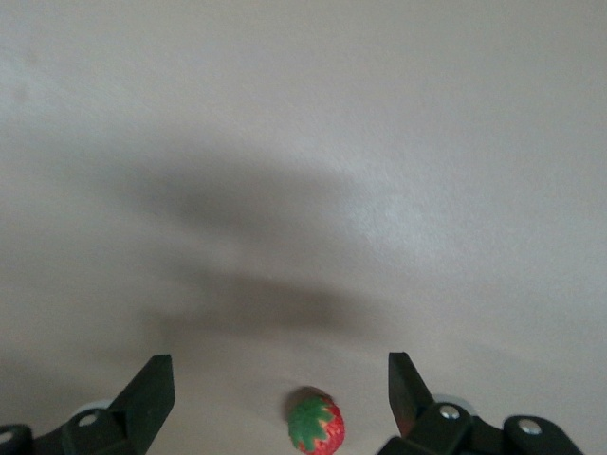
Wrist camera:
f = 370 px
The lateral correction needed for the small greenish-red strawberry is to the right.
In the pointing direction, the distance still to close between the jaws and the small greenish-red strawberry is 2 cm.
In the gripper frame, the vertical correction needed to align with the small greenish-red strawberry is 5 cm down.
